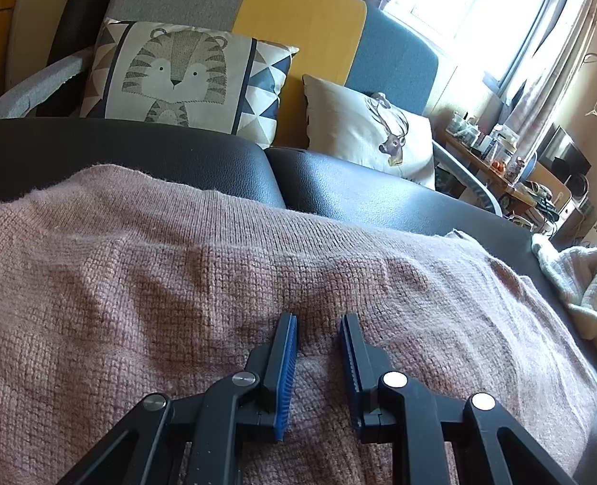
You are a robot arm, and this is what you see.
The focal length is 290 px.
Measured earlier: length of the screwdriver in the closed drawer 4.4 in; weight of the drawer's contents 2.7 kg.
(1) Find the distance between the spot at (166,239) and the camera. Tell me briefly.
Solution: 5.1 inches from the camera.
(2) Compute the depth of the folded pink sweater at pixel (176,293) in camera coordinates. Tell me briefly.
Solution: The folded pink sweater at pixel (176,293) sits about 4.3 inches away.
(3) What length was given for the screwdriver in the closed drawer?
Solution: 4.4 in
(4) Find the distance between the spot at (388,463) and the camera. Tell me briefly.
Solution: I'd estimate 3.4 inches.
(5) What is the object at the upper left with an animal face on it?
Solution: It is a cushion with a striped, tiger-like animal on it.
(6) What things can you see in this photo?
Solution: I can see a pink knitted fabric, a black seat, two patterned cushions, a cluttered desk, a curtain, a window and the gripper's jaws.
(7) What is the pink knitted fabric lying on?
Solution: It is lying on a black leather-like seat.
